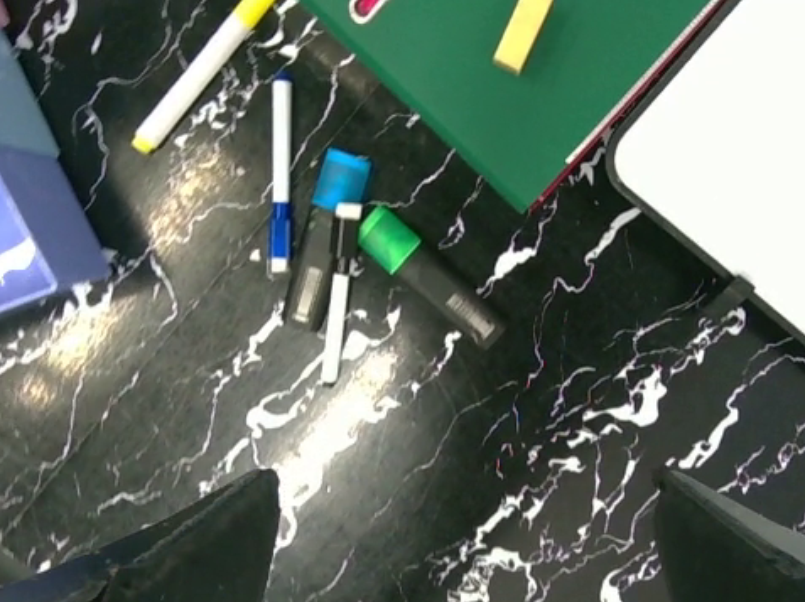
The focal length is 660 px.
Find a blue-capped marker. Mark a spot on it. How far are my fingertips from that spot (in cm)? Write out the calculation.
Where the fingertips would meet: at (461, 484), depth ≈ 14.9 cm
Blue-capped marker: at (280, 235), depth ≈ 38.5 cm
Forward = object depth - fingertip depth = 38.5 - 14.9 = 23.6 cm
Right of the fingertips ≈ -10.8 cm
Down from the fingertips ≈ -11.5 cm
Distance = √(forward² + right² + down²) = √(23.6² + (-10.8)² + (-11.5)²) = 28.4 cm
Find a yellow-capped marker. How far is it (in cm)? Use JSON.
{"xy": [210, 53], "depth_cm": 36.8}
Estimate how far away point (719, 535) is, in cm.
11.0
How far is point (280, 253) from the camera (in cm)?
38.7
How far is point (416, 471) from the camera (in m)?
0.432
